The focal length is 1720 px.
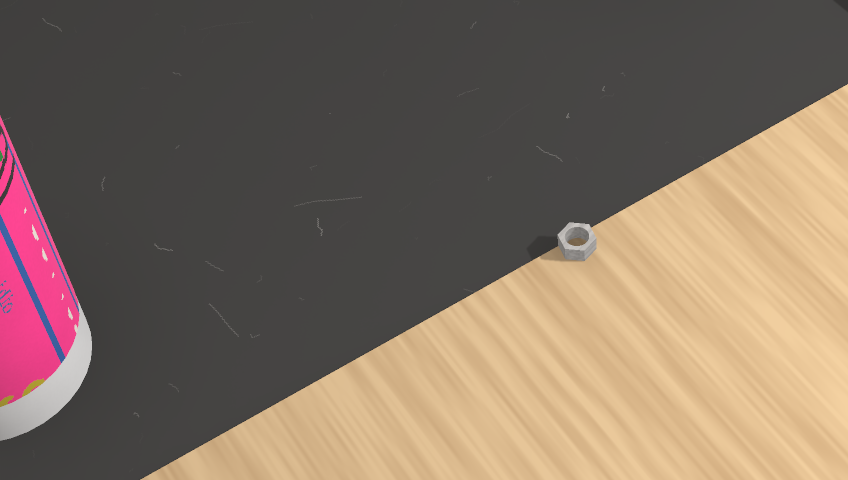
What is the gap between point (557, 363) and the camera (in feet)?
1.530

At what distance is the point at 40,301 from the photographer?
17.55 inches

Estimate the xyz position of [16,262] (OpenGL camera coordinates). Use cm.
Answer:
(-10.2, -0.6, -43.0)

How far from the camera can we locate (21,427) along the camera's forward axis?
0.468m

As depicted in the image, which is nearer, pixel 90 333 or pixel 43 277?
pixel 43 277

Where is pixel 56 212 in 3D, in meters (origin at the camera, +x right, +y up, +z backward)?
(-0.111, 0.008, -0.518)

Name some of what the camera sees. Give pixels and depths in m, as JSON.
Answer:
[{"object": "nut", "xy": [577, 233], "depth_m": 0.490}]

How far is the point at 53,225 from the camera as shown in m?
0.515

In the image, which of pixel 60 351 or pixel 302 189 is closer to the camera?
pixel 60 351

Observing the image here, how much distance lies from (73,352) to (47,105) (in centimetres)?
10.9

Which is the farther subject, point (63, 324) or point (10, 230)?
point (63, 324)

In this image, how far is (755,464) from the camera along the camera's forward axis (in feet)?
1.448

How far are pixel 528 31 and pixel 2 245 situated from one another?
0.198 meters

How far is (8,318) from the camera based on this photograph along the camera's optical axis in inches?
17.20

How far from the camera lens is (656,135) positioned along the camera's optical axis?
0.515 m

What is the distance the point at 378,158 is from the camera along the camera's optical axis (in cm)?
52.0

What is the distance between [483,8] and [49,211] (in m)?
0.153

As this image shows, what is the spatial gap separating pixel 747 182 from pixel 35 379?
0.686 ft
